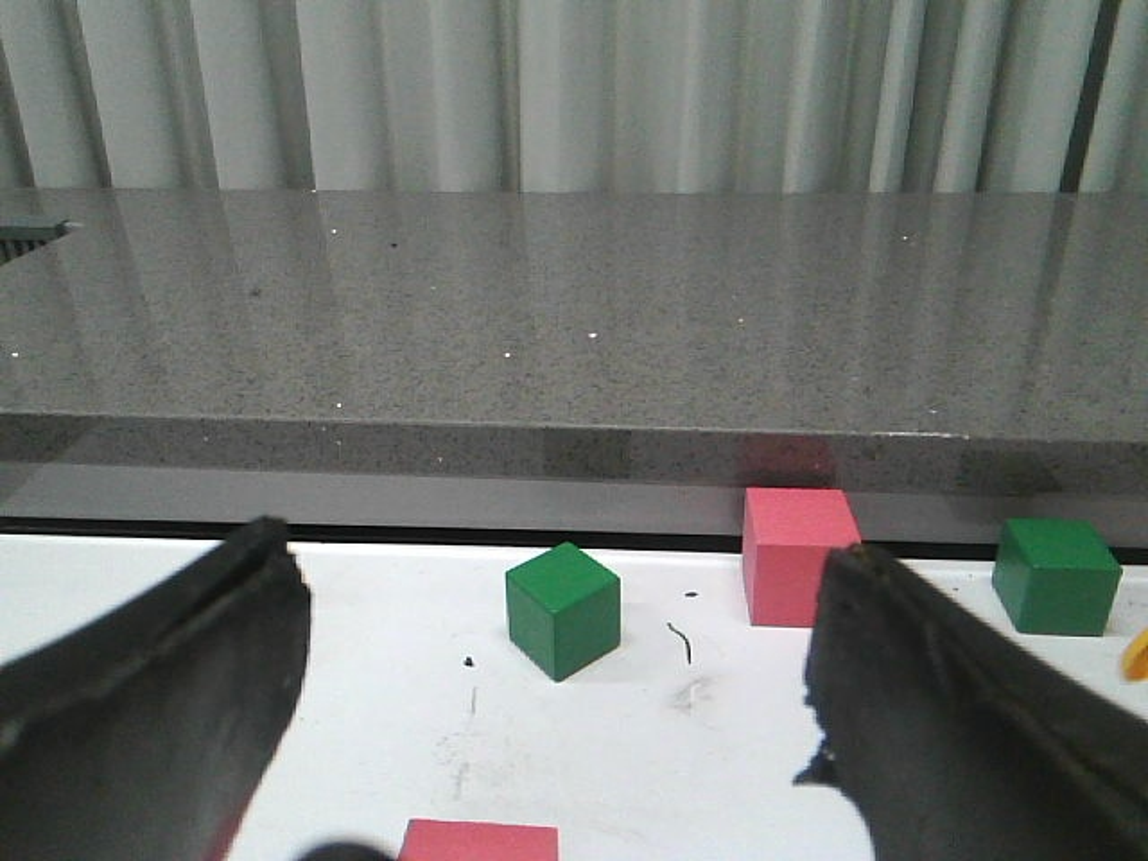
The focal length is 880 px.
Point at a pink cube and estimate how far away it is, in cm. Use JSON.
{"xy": [795, 528], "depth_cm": 51.5}
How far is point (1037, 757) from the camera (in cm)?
7.1
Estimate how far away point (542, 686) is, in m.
0.489
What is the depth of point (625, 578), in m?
0.573
